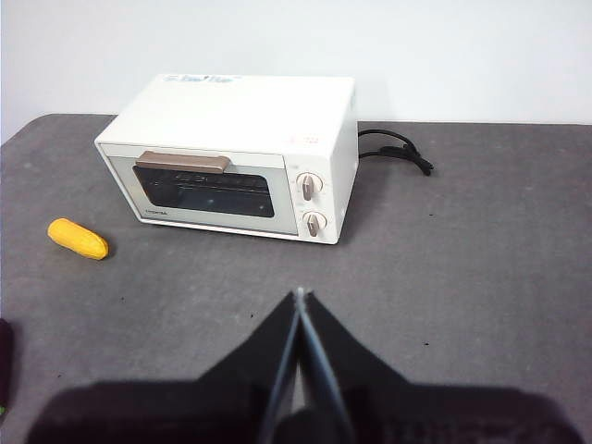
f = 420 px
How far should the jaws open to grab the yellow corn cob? About 1.6 in.
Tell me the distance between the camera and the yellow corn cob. About 28.3 in.
